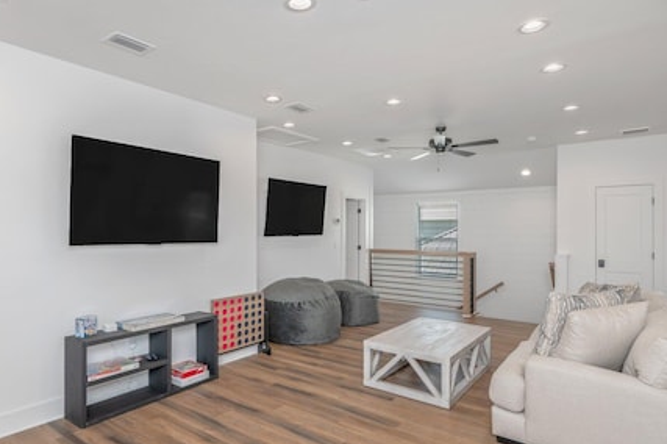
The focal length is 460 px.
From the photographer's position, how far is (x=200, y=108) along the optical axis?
446cm

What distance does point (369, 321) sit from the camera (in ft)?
23.3

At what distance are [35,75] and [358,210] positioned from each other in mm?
6578

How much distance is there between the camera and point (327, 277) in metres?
7.72

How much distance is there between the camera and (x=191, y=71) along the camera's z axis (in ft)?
11.6

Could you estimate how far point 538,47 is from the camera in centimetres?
333

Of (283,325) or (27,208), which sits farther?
(283,325)

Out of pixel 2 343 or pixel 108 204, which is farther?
pixel 108 204

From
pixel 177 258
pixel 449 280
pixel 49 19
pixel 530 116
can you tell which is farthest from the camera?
pixel 449 280

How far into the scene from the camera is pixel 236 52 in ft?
10.5

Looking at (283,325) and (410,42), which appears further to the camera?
(283,325)

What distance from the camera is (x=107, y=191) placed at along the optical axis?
3410 mm

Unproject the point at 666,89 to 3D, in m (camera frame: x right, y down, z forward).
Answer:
(2.94, -1.20, 4.50)

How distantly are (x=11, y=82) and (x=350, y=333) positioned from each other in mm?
4961

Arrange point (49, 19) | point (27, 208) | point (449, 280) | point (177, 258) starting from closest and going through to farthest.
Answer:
1. point (49, 19)
2. point (27, 208)
3. point (177, 258)
4. point (449, 280)

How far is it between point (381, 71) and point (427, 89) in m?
0.70

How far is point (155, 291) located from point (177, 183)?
1.01 m

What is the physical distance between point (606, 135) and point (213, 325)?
559 centimetres

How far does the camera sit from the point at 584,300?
3582 millimetres

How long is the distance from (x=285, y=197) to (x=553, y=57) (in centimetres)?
383

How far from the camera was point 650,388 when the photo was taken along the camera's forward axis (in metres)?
2.81

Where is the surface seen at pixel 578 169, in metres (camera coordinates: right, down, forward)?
(3.41, -0.76, 6.97)

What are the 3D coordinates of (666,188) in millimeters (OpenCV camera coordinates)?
(4197, -447, 6459)
